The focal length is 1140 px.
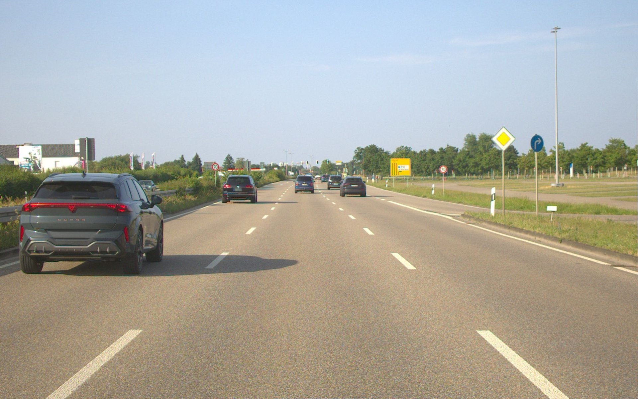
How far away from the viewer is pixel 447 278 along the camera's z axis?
56.2 ft

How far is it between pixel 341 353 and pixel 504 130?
1118 inches

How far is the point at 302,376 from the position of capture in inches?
343

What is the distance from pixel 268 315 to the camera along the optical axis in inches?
492

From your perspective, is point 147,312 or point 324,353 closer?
point 324,353

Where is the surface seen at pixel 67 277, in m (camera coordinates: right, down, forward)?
(-3.70, 1.21, 16.90)

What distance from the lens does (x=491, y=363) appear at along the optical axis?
9.30 meters

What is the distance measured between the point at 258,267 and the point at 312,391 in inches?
431

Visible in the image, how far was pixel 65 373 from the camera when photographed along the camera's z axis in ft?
28.5

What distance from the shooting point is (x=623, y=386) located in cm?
842

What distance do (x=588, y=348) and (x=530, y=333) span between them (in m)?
1.06

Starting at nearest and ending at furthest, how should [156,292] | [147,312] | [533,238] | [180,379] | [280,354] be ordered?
[180,379] → [280,354] → [147,312] → [156,292] → [533,238]

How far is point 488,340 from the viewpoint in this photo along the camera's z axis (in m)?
10.7

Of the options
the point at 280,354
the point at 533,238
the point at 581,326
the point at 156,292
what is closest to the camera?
the point at 280,354

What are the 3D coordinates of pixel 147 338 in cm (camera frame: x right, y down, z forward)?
(-159, 133, 1065)

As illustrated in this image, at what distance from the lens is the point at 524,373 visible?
8860 mm

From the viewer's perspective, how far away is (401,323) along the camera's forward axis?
11.9 m

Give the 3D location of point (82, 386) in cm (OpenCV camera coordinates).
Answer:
(-171, 138, 830)

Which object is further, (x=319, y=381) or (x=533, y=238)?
(x=533, y=238)

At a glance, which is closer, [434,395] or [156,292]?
[434,395]

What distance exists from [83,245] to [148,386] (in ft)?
26.2

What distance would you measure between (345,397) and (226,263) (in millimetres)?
11988

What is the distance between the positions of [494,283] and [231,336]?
21.8ft
